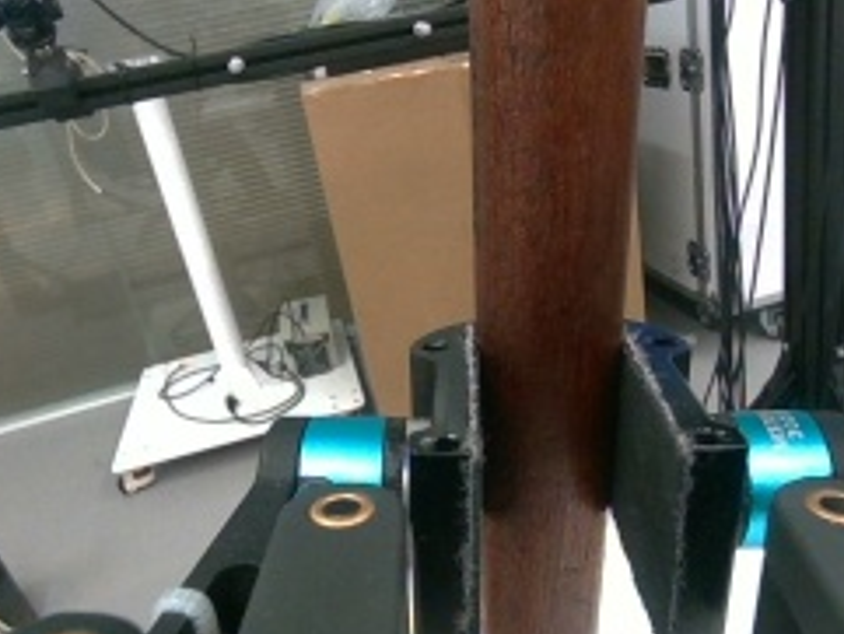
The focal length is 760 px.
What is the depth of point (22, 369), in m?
2.36
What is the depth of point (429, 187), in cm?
178.2
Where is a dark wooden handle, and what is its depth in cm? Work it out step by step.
Position in the image: (558, 292)
Endpoints: (478, 322), (621, 322)
Span in pixels = 621 − 478 = 143 px
Physical span ≈ 1.7 cm
Depth = focal length × physical span ÷ span in pixels = 760 × 1.7 ÷ 143 = 9.0 cm
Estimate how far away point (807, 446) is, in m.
0.08
